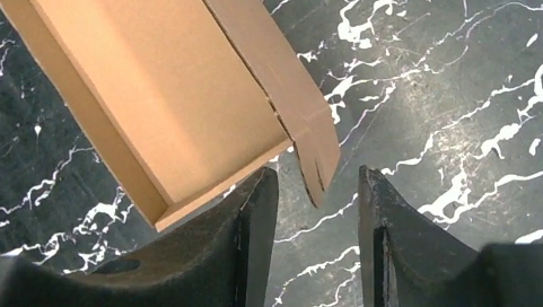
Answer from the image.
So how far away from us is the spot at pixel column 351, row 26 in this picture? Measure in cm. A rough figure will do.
About 31 cm
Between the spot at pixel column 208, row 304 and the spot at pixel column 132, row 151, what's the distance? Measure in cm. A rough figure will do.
About 29 cm
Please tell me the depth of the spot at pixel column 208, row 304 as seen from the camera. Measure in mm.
About 77 mm
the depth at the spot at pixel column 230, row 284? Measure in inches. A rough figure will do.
About 4 in
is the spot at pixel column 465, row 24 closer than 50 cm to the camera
Yes
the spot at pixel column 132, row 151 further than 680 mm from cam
No
